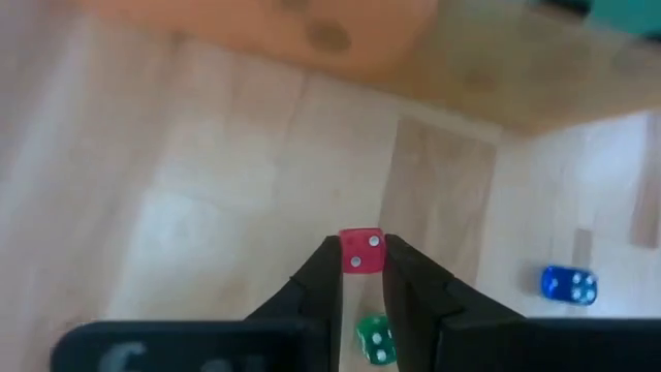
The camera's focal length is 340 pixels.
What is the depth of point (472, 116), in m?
0.15
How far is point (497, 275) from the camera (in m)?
0.14
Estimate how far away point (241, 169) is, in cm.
13.0
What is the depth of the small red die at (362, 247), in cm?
10.3
